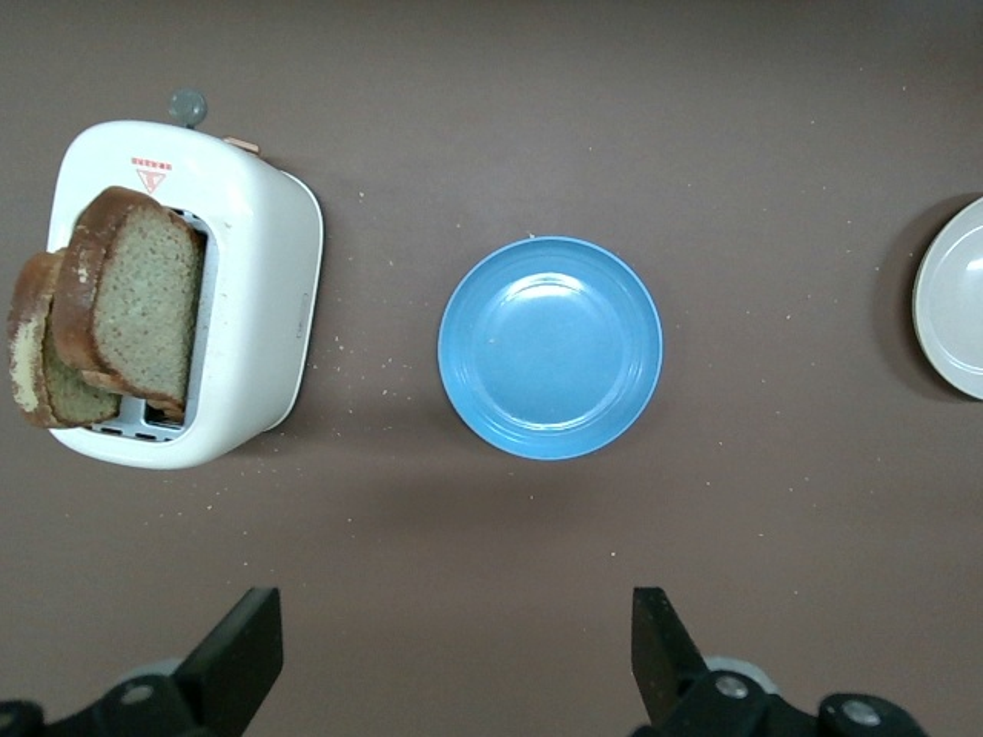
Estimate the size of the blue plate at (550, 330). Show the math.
True size ≈ 19.7 cm
Opposite edges: (438, 347), (661, 347)
Apparent size = 661 − 438 = 223 px
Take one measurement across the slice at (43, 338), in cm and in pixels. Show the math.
True size ≈ 8.9 cm
Opposite edges: (19, 277), (78, 426)
Apparent size = √((78 − 19)² + (426 − 277)²) = 160 px
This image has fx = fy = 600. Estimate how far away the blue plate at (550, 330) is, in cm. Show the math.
Depth = focal length × true size ÷ apparent size = 600 × 19.7 ÷ 223 = 53.0 cm
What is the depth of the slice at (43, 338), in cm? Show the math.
Depth = focal length × true size ÷ apparent size = 600 × 8.9 ÷ 160 = 33.4 cm
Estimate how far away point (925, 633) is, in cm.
60.3
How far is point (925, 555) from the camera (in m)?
0.591
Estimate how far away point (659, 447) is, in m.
0.566
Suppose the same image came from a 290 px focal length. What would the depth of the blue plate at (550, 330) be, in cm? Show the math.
Depth = focal length × true size ÷ apparent size = 290 × 19.7 ÷ 223 = 25.6 cm
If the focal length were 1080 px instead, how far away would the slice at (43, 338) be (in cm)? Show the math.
Depth = focal length × true size ÷ apparent size = 1080 × 8.9 ÷ 160 = 60.1 cm
